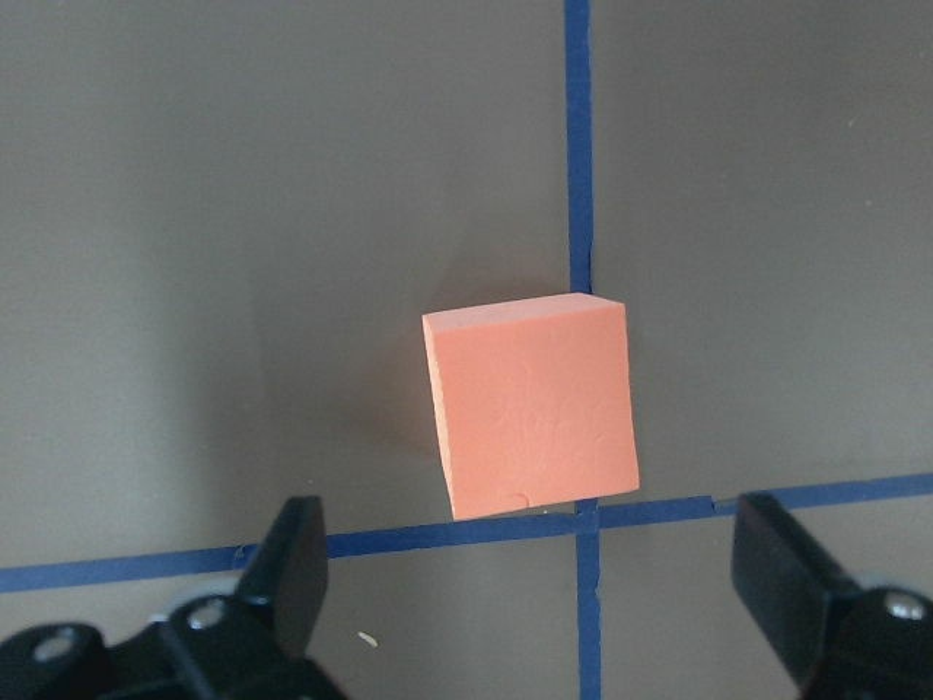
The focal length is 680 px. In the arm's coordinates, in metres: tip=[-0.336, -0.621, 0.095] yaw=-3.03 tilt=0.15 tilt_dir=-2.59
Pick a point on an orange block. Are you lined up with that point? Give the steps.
Orange block: at (532, 407)
Going straight down, the gripper lands at: (494, 445)
Error right in the image ≈ 0.012 m
Error up in the image ≈ 0.013 m
Image right, in the arm's axes = (cos(yaw), sin(yaw)) = (cos(-3.03), sin(-3.03)) = (-0.994, -0.111)
Image up, in the arm's axes = (-sin(yaw), cos(yaw)) = (0.111, -0.994)
Move = error right · image right + error up · image up = 0.012 · (-0.994, -0.111) + 0.013 · (0.111, -0.994) = (-0.010, -0.014) m
Target = tip + move = (-0.336, -0.621) + (-0.010, -0.014) = (-0.346, -0.635) m
Distance to move = √((-0.010)² + (-0.014)²) = 0.017 m
Lined up (within 0.02 m)? 0.017 < 0.02, so yes
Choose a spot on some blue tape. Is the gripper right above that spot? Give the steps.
Blue tape: at (579, 146)
Going straight down, the gripper lands at: (494, 445)
Error right in the image ≈ 0.042 m
Error up in the image ≈ 0.100 m
Image right, in the arm's axes = (cos(yaw), sin(yaw)) = (cos(-3.03), sin(-3.03)) = (-0.994, -0.111)
Image up, in the arm's axes = (-sin(yaw), cos(yaw)) = (0.111, -0.994)
Move = error right · image right + error up · image up = 0.042 · (-0.994, -0.111) + 0.100 · (0.111, -0.994) = (-0.031, -0.104) m
Target = tip + move = (-0.336, -0.621) + (-0.031, -0.104) = (-0.367, -0.725) m
Distance to move = √((-0.031)² + (-0.104)²) = 0.109 m
Lined up (within 0.02 m)? 0.109 ≥ 0.02, so no
